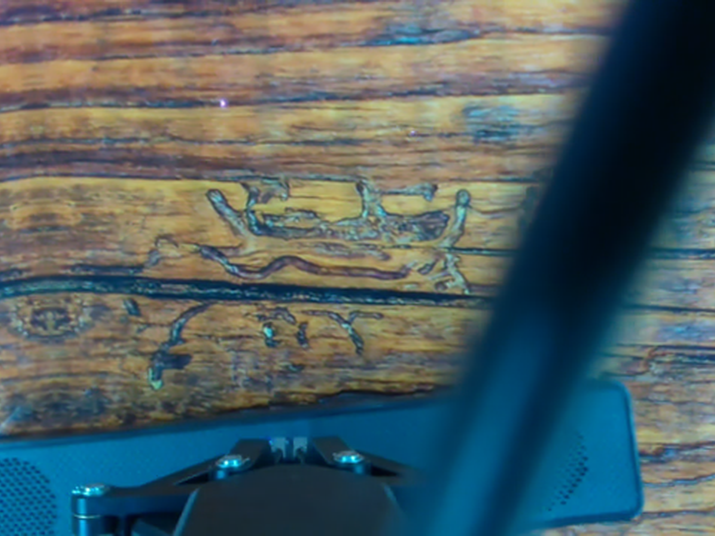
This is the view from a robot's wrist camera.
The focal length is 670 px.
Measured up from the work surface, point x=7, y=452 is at 0.06 m.
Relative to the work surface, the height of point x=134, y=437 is 0.06 m.
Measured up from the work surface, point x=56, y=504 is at 0.06 m.
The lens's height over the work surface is 0.35 m.
